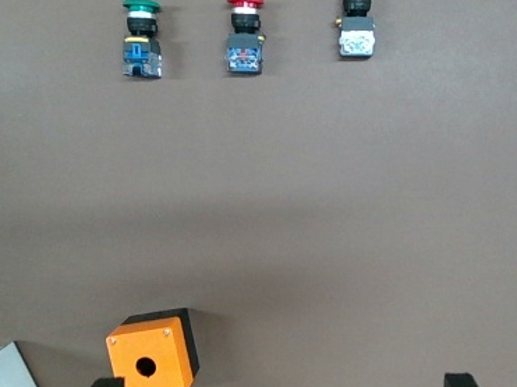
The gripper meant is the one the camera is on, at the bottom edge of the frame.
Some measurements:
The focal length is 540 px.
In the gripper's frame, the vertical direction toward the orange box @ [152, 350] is down.
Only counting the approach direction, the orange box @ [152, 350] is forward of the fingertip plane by 387 mm.
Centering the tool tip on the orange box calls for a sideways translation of 162 mm to the left.
